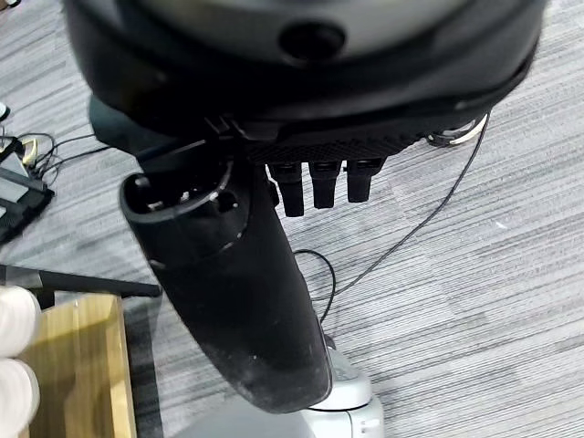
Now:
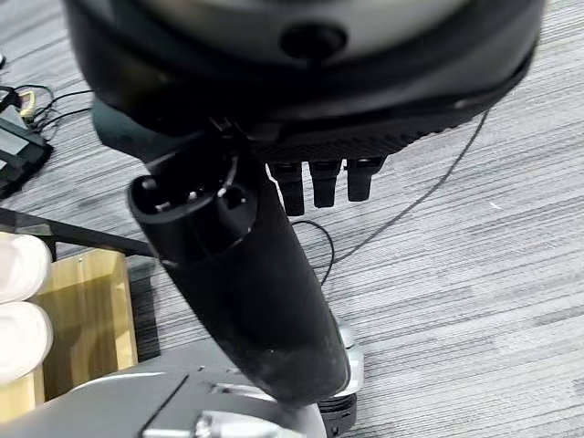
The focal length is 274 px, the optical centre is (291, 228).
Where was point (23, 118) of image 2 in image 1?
[24, 165]
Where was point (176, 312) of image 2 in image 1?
[176, 355]
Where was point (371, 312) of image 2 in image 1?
[382, 346]
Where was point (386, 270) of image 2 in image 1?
[393, 299]
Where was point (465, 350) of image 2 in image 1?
[485, 384]
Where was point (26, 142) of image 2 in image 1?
[27, 189]
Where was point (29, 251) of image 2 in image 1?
[18, 305]
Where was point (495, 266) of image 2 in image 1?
[508, 290]
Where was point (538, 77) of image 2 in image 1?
[531, 93]
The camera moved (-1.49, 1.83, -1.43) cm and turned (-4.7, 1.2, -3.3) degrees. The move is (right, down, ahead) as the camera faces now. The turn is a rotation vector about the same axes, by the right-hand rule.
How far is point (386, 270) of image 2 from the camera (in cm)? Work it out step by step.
In image 1: (393, 299)
Lens distortion: small
Without the rotation = (393, 299) rotated by (4.7, -1.2, 3.3) degrees = (381, 280)
Shift in y = 280 - 270 = 10 px
Pixels from centre = 280 - 228 = 52 px
Depth = (focal length * move down - pixels from centre * move ahead) / shift = (274 * 1.83 - 52 * (-1.43)) / 10 = (501.42 - (-74.36)) / 10 = 575.78 / 10 = 57.6 cm
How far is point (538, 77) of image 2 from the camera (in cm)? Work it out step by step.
In image 1: (531, 93)
Lens distortion: small
Without the rotation = (531, 93) rotated by (4.7, -1.2, 3.3) degrees = (539, 81)
Shift in y = 81 - 77 = 4 px, too small to triangulate
Depth by eye: about 58.6 cm
